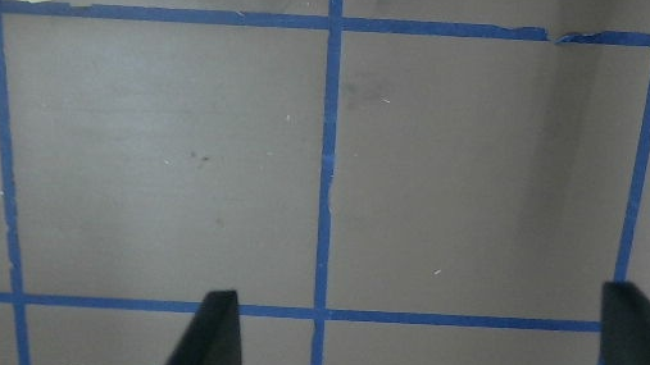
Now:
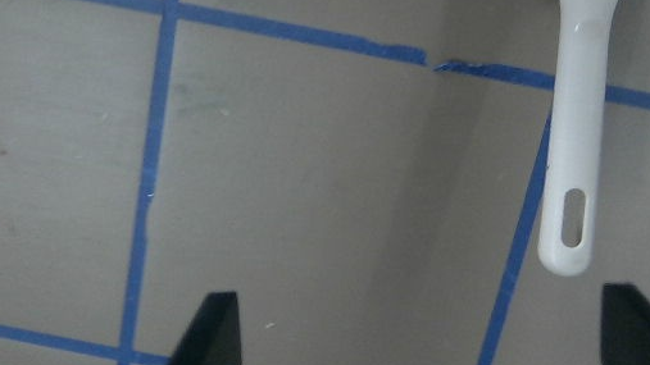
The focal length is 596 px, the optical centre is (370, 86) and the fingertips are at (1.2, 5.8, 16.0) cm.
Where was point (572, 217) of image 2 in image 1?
out of view
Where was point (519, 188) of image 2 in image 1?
[634, 131]
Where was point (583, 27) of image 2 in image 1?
out of view
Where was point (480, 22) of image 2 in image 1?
out of view
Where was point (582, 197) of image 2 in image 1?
out of view
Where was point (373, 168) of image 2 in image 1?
[512, 130]
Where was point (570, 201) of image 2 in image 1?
out of view
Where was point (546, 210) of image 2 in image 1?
out of view
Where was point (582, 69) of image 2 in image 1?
out of view
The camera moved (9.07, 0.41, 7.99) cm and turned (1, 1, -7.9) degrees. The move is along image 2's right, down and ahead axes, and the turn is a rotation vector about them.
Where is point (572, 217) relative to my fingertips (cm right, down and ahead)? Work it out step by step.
Same point in image 1: out of view, so can't triangulate
Depth ≈ 28.5 cm
Right of the camera = (x − centre x) × depth ÷ focal length = (572 − 370) × 28.5 ÷ 596 = 9.7 cm
Down from the camera = (y − centre y) × depth ÷ focal length = (217 − 86) × 28.5 ÷ 596 = 6.3 cm
From the fingertips = (right, down, depth) − fingertips = (9.7, 6.3, 28.5) − (1.2, 5.8, 16.0) = (8.5, 0.5, 12.5) cm
Between the fingers? no
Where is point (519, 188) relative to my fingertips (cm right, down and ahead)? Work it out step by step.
Same point in image 1: (634, 131)
Lens distortion: small
Without the rotation = (634, 131) rotated by (-1, -1, 7.9) degrees = (613, 176)
Parallax in x = 613 − 519 = 94 px
Pixels from centre = 613 − 370 = 243 px
Depth = (focal length × move right − pixels from centre × move ahead) ÷ parallax = (596 × 9.07 − 243 × 7.99) ÷ 94 = (5405.72 − 1941.57) ÷ 94 = 3464.15 ÷ 94 = 36.9 cm
Right of the camera = (x − centre x) × depth ÷ focal length = (519 − 370) × 36.9 ÷ 596 = 9.2 cm
Down from the camera = (y − centre y) × depth ÷ focal length = (188 − 86) × 36.9 ÷ 596 = 6.3 cm
From the fingertips = (right, down, depth) − fingertips = (9.2, 6.3, 36.9) − (1.2, 5.8, 16.0) = (8.0, 0.5, 20.9) cm
Between the fingers? no
